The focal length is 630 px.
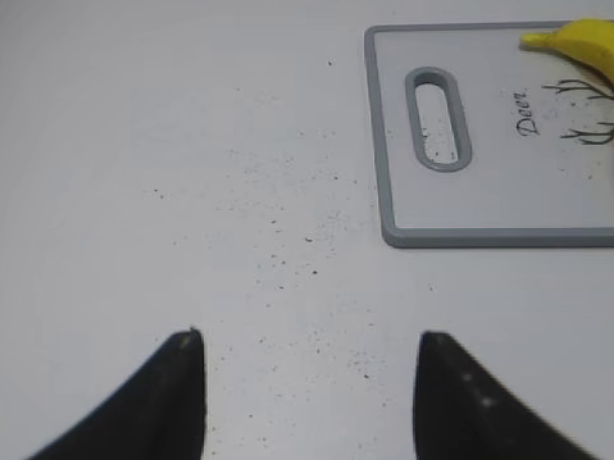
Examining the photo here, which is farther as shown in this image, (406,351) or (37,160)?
(37,160)

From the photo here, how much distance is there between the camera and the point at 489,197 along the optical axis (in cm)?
42.3

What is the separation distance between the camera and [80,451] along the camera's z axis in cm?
7.7

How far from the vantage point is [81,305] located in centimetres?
38.5

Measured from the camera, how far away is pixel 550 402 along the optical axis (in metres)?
0.344

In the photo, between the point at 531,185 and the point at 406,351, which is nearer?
the point at 406,351

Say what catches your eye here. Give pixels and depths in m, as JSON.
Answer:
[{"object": "cutting board", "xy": [499, 232], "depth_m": 0.405}]

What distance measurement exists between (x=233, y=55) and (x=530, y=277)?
30.0cm

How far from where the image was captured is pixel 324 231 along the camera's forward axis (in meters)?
0.416

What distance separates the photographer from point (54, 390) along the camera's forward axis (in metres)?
0.353

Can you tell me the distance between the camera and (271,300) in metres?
0.385

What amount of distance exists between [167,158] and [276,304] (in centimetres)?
14.9

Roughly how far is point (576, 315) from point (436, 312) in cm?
8.1

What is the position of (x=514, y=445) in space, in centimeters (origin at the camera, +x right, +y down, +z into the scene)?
(2.6, 2.7, 8.1)

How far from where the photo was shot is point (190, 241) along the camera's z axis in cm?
41.3

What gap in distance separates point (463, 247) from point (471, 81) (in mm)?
157

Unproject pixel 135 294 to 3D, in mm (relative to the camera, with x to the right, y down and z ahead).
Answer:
(-106, 40, 389)

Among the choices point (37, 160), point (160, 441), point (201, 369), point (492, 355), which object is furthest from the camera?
point (37, 160)
